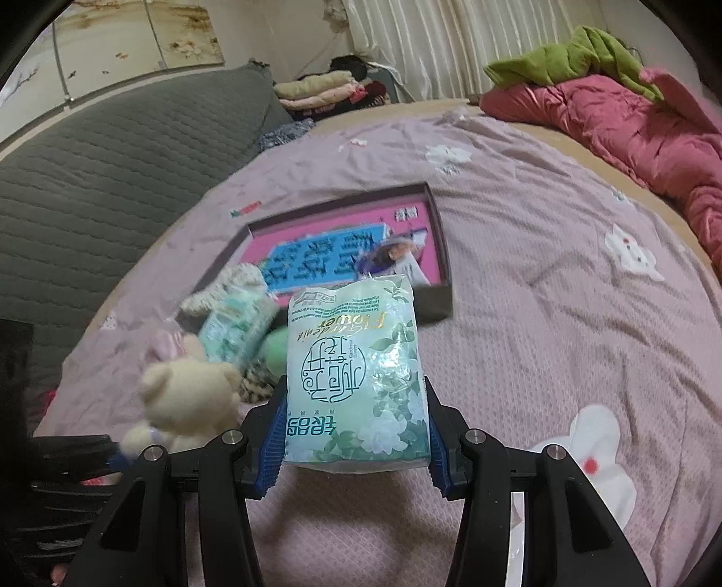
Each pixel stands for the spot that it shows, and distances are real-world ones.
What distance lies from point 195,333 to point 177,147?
2.885 ft

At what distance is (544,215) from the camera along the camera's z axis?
0.290m

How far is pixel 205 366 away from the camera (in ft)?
0.418

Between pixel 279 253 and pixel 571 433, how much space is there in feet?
1.270

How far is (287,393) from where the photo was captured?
98 millimetres

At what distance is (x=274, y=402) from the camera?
3.69 inches

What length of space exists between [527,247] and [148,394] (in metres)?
0.336

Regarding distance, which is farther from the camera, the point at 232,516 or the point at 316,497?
the point at 316,497

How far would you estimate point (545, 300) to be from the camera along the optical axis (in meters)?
0.212

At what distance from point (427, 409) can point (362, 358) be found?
0.030m

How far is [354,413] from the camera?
0.087 meters

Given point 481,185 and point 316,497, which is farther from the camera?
point 481,185

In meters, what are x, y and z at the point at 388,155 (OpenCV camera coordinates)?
(0.060, -0.303, 0.560)

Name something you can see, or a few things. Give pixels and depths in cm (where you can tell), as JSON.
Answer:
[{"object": "grey cushion", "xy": [111, 158]}, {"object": "pink sheet", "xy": [543, 317], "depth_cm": 19.9}, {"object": "pale green tissue pack", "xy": [357, 376], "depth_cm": 9.4}]

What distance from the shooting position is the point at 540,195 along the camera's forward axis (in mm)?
323

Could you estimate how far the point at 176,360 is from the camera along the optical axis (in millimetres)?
119

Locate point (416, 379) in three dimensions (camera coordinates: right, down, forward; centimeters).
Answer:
(2.0, 3.0, 9.4)

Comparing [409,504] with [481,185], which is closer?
[409,504]
